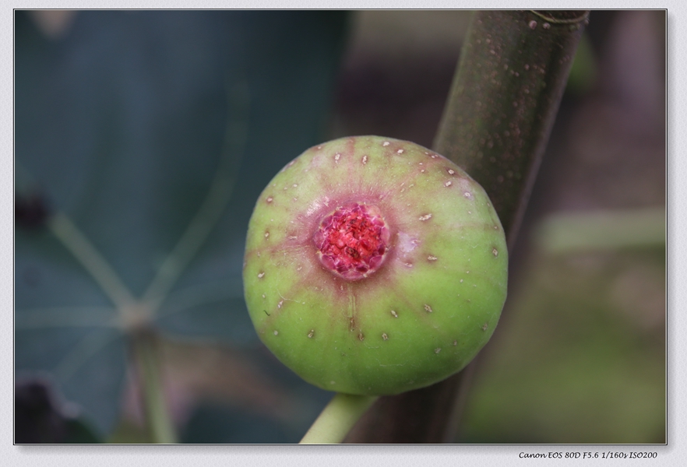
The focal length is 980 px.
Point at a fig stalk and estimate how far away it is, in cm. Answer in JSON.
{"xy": [337, 419], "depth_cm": 16.8}
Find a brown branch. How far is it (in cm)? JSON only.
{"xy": [495, 160], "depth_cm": 17.8}
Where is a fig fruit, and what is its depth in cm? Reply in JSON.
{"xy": [375, 267], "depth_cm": 15.3}
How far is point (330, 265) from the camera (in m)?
0.15
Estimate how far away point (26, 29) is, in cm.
26.3
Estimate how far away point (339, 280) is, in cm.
15.4
